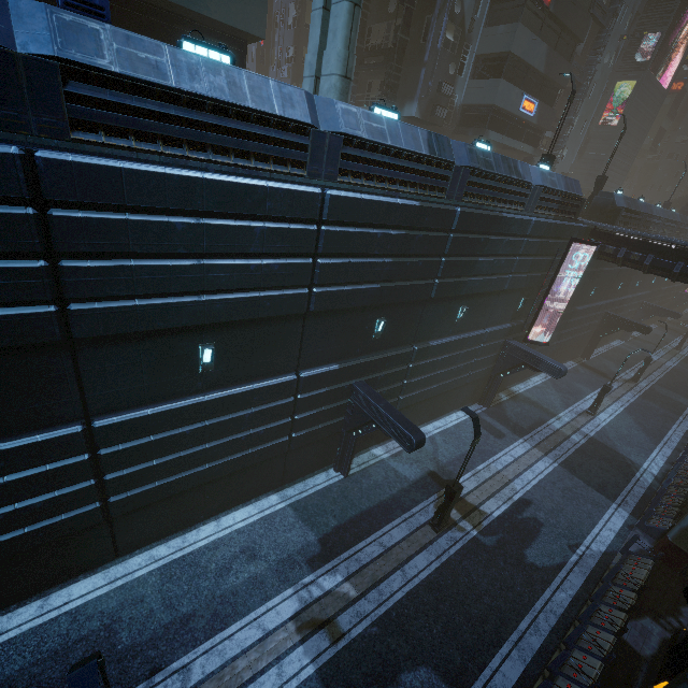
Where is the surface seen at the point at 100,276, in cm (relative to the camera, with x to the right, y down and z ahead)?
(-505, -139, 714)

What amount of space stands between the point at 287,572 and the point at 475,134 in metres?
29.9

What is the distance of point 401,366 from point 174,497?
10200 millimetres

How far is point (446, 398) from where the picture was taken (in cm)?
2055

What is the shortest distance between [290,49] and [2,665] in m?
43.6

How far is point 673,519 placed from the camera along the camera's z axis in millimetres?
16141

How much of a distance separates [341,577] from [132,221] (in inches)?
493

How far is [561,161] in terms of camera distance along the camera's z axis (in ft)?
127

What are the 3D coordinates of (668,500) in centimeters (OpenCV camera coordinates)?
(1662, 802, 1764)

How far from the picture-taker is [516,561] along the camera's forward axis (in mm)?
13703

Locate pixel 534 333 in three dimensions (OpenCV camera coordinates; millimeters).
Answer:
(13078, -700, 23578)

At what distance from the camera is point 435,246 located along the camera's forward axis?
13055 mm

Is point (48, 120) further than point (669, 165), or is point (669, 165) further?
point (669, 165)

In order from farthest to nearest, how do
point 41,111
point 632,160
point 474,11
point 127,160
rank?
point 632,160 → point 474,11 → point 127,160 → point 41,111

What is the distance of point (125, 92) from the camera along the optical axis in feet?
21.2

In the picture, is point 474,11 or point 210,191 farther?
point 474,11

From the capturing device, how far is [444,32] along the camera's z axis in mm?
21438

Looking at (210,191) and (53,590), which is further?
(53,590)

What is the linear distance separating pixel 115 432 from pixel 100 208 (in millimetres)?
5554

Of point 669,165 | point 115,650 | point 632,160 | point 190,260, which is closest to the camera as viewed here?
point 190,260

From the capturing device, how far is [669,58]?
45.8m

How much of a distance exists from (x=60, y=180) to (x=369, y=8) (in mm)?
27724

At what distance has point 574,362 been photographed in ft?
107
